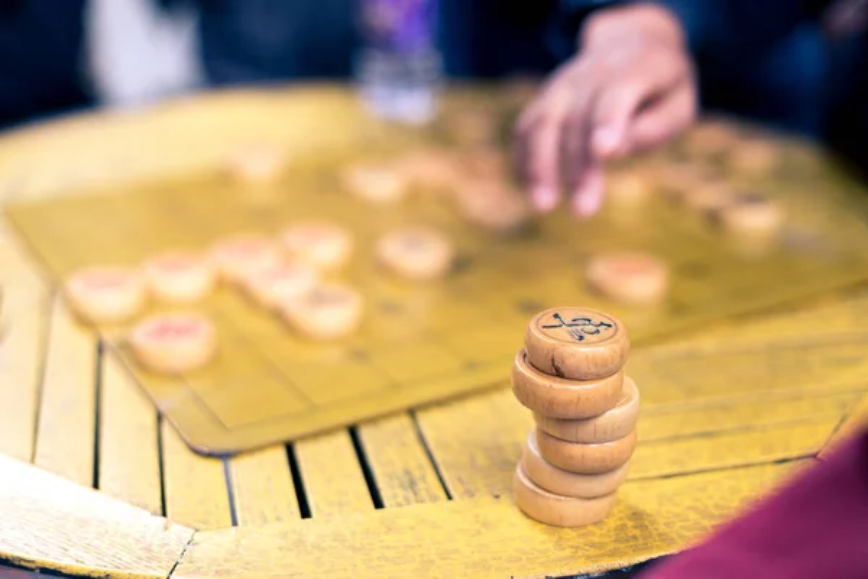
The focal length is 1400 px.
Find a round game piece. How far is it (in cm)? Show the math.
Position in the image: (563, 391)
Edge pixels: (512, 384), (619, 398)
Apparent size = sqrt((619 - 512)^2 + (398 - 384)^2) = 108 px
True size ≈ 4.2 cm
Depth = focal length * true size / apparent size = 1400 * 4.2 / 108 = 54.4 cm
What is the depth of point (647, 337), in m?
0.725
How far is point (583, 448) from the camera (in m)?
0.553
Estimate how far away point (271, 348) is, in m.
0.721
